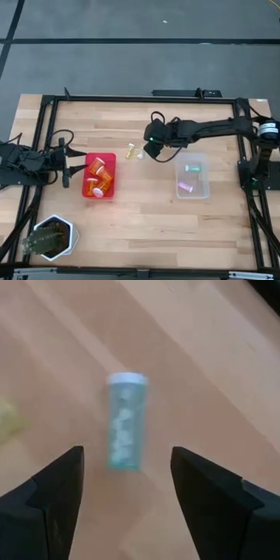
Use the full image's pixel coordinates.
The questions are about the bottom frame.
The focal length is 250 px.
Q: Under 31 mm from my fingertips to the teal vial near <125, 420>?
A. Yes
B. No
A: B. No
